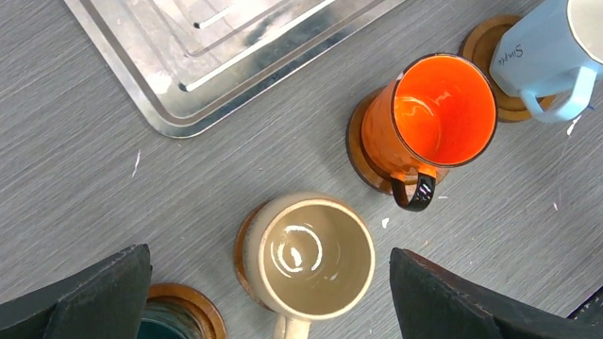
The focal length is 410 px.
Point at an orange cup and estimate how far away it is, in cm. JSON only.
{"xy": [429, 120], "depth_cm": 39.5}
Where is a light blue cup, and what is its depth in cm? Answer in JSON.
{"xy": [591, 33], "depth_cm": 30.1}
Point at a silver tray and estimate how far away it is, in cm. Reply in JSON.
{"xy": [201, 38], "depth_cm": 38.7}
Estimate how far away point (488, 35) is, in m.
0.41
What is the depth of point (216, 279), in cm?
37.7
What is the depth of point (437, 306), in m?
0.11
